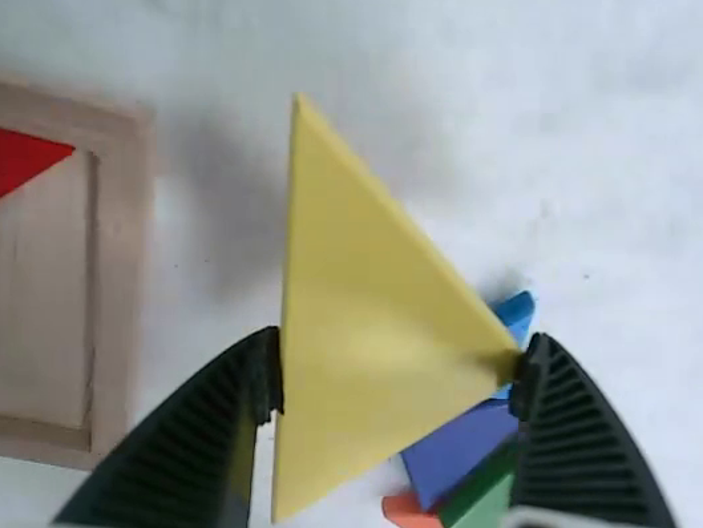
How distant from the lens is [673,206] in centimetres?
13.4

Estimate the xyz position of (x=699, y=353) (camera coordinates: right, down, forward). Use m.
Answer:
(0.091, 0.023, 0.154)

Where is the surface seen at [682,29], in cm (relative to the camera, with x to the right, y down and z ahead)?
(6.3, -4.5, 11.5)

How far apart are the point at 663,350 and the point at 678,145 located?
56 millimetres

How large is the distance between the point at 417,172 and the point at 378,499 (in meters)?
0.11

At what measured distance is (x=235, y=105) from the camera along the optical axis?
0.13m

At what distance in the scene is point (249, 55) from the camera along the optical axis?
0.12 metres

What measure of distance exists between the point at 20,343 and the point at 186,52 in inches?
3.76

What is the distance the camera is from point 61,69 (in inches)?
4.98

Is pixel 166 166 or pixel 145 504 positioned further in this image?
pixel 166 166

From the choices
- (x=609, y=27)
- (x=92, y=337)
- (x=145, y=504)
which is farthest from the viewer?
(x=92, y=337)

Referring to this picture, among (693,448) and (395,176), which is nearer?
(395,176)

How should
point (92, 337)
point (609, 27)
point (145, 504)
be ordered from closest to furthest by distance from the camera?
point (145, 504)
point (609, 27)
point (92, 337)

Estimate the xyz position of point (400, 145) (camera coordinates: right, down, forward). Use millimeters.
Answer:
(11, -25, 130)

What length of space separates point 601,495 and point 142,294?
11.3 centimetres

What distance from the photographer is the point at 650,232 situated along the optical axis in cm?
13.7

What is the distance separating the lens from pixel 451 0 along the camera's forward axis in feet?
0.38

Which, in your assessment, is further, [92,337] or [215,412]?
[92,337]

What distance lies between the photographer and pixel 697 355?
6.10 inches

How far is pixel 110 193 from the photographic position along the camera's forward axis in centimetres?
13.6

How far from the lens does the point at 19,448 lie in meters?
0.18

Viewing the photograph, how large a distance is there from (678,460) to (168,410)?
15.2cm

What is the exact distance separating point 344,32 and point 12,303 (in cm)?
11.0
